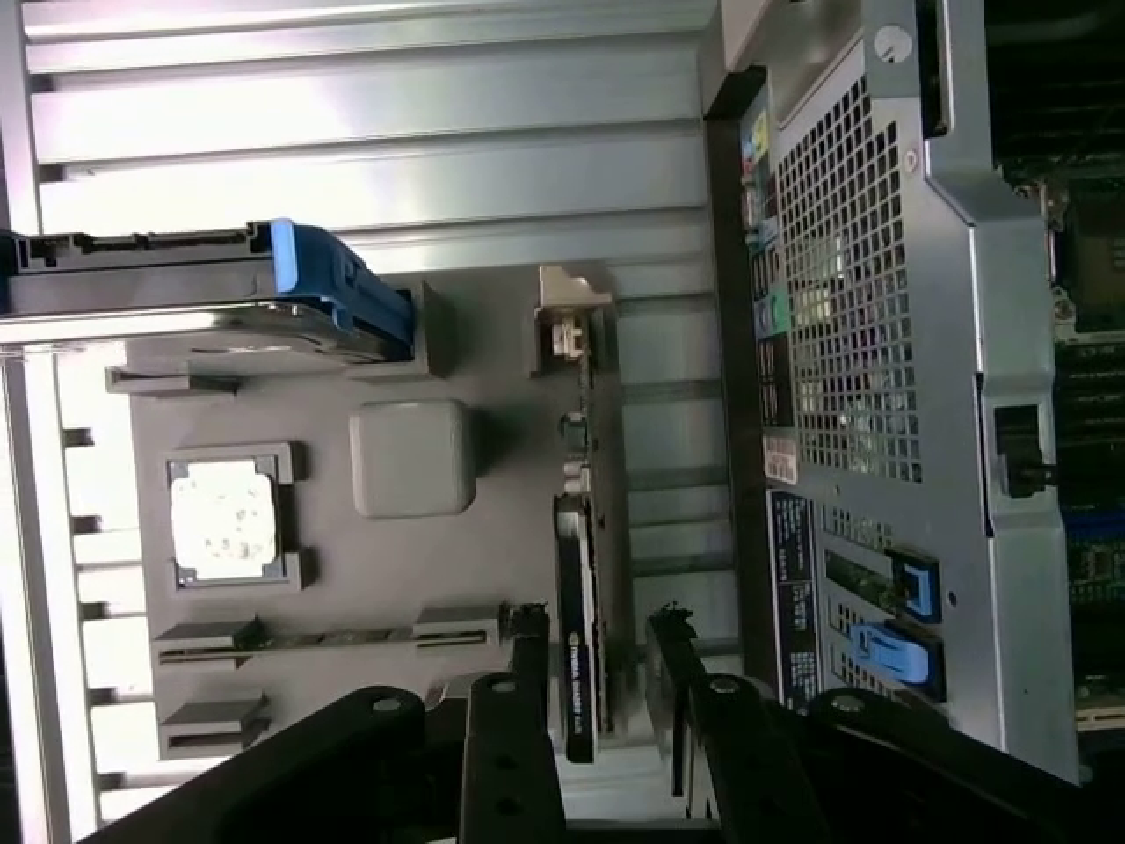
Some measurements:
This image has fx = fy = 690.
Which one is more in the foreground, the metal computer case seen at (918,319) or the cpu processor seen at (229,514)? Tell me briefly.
Should be the metal computer case.
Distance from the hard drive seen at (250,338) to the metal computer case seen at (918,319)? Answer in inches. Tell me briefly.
About 6.6 inches apart.
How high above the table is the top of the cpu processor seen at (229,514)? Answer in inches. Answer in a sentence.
Its top is 0.9 inches up.
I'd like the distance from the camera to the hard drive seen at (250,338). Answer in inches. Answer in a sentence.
That's 7.0 inches.
